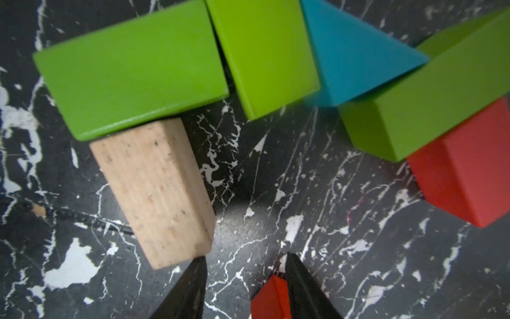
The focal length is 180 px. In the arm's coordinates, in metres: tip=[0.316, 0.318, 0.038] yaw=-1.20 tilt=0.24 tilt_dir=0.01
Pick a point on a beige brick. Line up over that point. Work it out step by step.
Beige brick: at (154, 191)
Where the gripper would land: (246, 234)
Error right in the picture ≈ -0.042 m
Error up in the picture ≈ 0.042 m
Picture right, in the arm's axes = (cos(yaw), sin(yaw)) = (cos(-1.20), sin(-1.20)) = (0.362, -0.932)
Picture up, in the arm's axes = (-sin(yaw), cos(yaw)) = (0.932, 0.362)
Move = error right · picture right + error up · picture up = -0.042 · (0.362, -0.932) + 0.042 · (0.932, 0.362) = (0.024, 0.054) m
Target = tip + move = (0.316, 0.318) + (0.024, 0.054) = (0.340, 0.372) m
Distance to move = √(0.024² + 0.054²) = 0.059 m
Lined up to begin with (within 0.02 m)? 0.059 ≥ 0.02, so no
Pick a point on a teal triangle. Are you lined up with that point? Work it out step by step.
Teal triangle: at (356, 55)
Where the gripper would land: (246, 234)
Error right in the picture ≈ 0.038 m
Error up in the picture ≈ 0.092 m
Picture right, in the arm's axes = (cos(yaw), sin(yaw)) = (cos(-1.20), sin(-1.20)) = (0.362, -0.932)
Picture up, in the arm's axes = (-sin(yaw), cos(yaw)) = (0.932, 0.362)
Move = error right · picture right + error up · picture up = 0.038 · (0.362, -0.932) + 0.092 · (0.932, 0.362) = (0.100, -0.002) m
Target = tip + move = (0.316, 0.318) + (0.100, -0.002) = (0.416, 0.316) m
Distance to move = √(0.100² + (-0.002)²) = 0.100 m
Lined up (within 0.02 m)? 0.100 ≥ 0.02, so no
